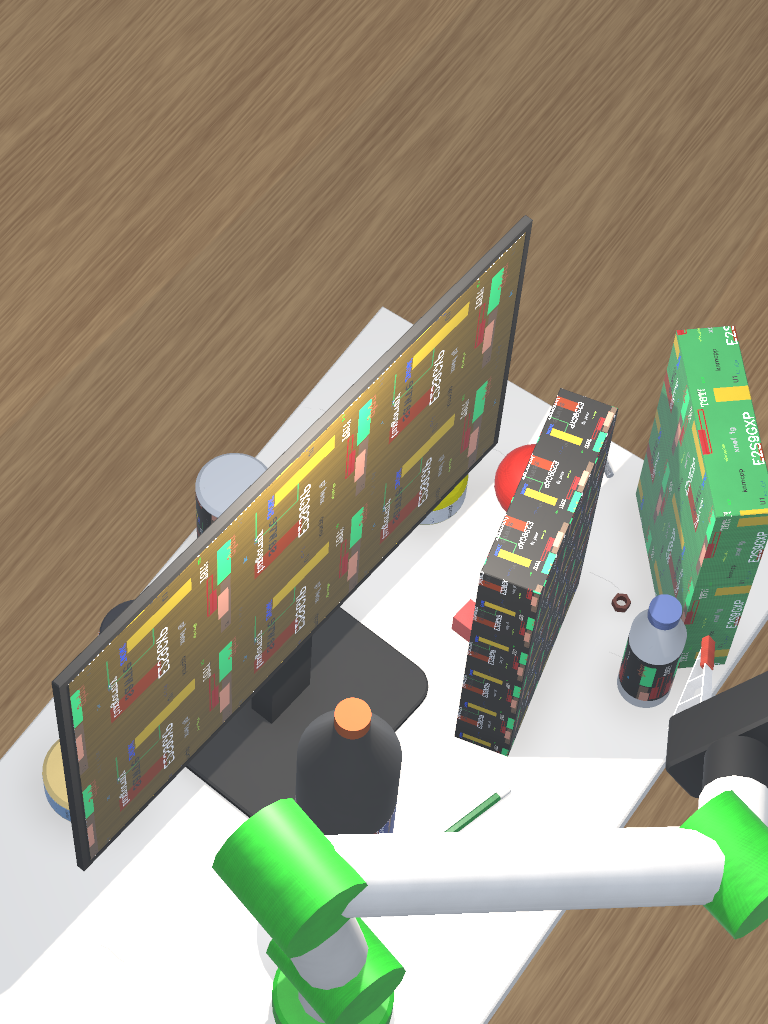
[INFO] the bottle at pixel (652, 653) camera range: 7.9 feet
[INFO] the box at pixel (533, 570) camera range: 7.3 feet
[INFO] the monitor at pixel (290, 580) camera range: 7.3 feet
